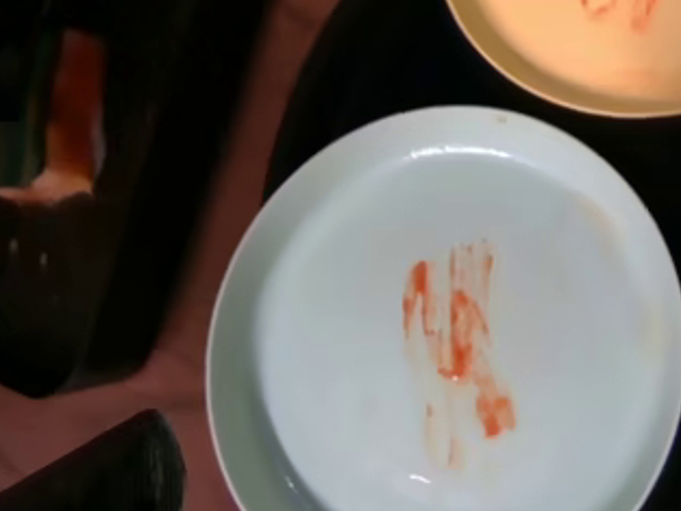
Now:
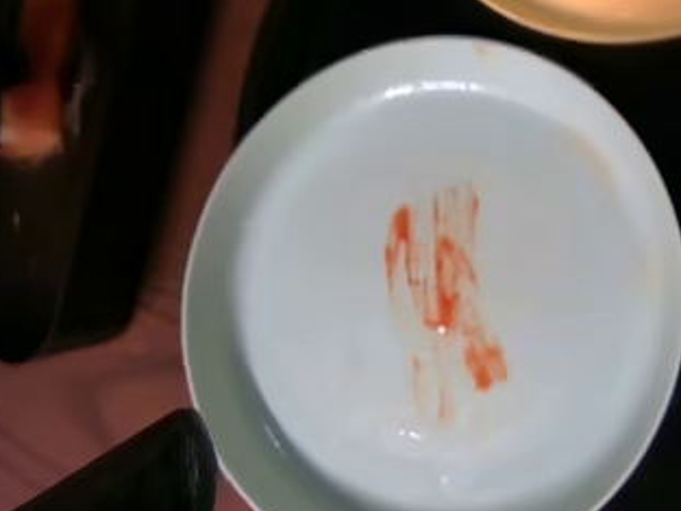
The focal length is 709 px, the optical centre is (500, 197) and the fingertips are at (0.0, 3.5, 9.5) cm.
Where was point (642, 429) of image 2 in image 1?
[641, 481]
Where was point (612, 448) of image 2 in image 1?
[610, 499]
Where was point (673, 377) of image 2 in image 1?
[672, 432]
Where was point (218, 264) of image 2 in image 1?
[243, 309]
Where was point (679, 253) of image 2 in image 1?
out of view
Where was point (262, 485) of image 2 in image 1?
out of view
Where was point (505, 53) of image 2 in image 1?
[523, 123]
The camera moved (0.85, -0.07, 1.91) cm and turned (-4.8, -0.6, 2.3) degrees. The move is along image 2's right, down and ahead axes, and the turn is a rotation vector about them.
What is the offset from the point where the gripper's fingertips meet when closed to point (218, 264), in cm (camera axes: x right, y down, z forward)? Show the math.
In image 1: (243, 309)
Lens distortion: small
Corrected for the turn = (243, 309) rotated by (4.8, 0.6, -2.3) degrees = (257, 258)
Disparity in x = 257 - 218 = 39 px
Pixels from centre = 257 - 500 = -243 px
Depth = (focal length · move right - pixels from centre · move ahead) / disparity = (709 · 0.85 - (-243) · 1.91) / 39 = (602.65 - (-464.13)) / 39 = 1066.78 / 39 = 27.4 cm
Right of the camera = (x - centre x) · depth / focal length = (218 - 500) · 27.4 / 709 = -10.9 cm
Down from the camera = (y - centre y) · depth / focal length = (264 - 197) · 27.4 / 709 = 2.6 cm
From the fingertips = (right, down, depth) - fingertips = (-10.9, 2.6, 27.4) - (0.0, 3.5, 9.5) = (-10.9, -0.9, 17.9) cm
Between the fingers? no
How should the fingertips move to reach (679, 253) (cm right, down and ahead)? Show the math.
In image 1: out of view, so can't triangulate
Depth ≈ 21.9 cm
Right of the camera = (x - centre x) · depth / focal length = (679 - 500) · 21.9 / 709 = 5.5 cm
Down from the camera = (y - centre y) · depth / focal length = (253 - 197) · 21.9 / 709 = 1.7 cm
From the fingertips = (right, down, depth) - fingertips = (5.5, 1.7, 21.9) - (0.0, 3.5, 9.5) = (5.5, -1.8, 12.4) cm
Between the fingers? no
